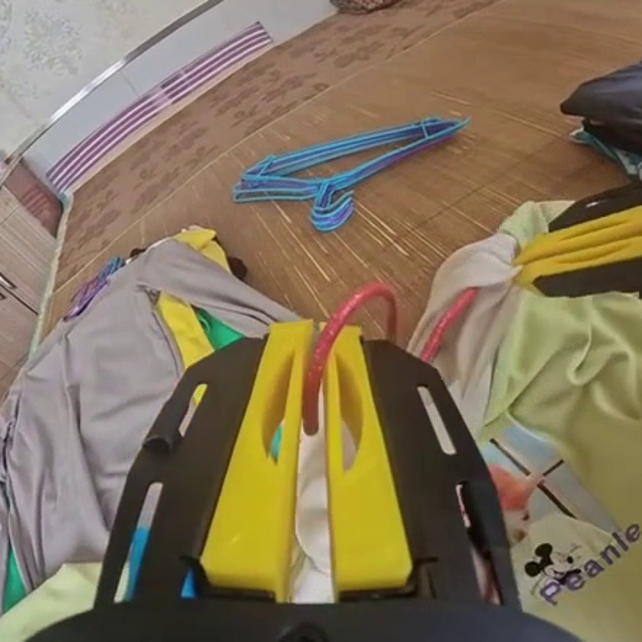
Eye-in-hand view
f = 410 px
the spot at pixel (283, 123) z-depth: 103.6 centimetres
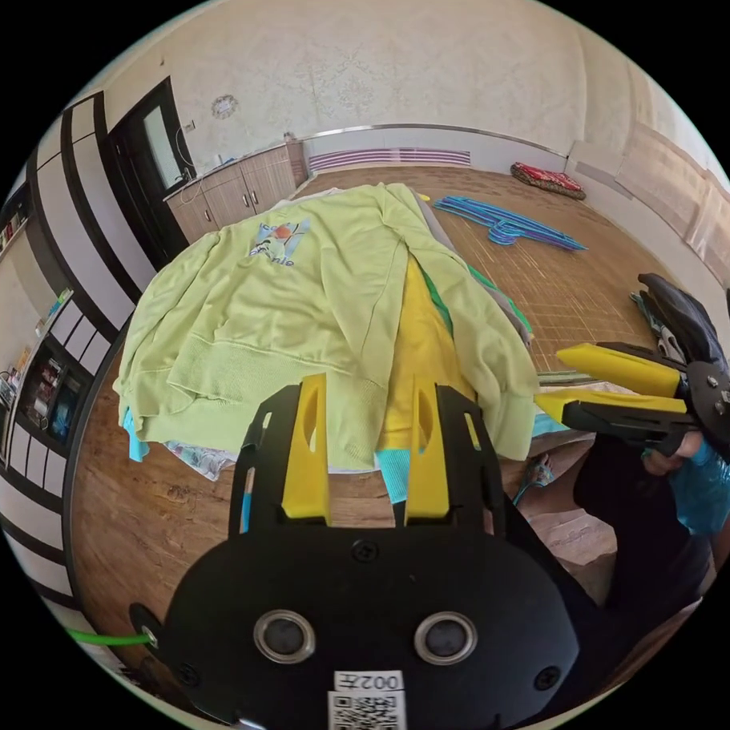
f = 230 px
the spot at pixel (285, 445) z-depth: 7.9 centimetres
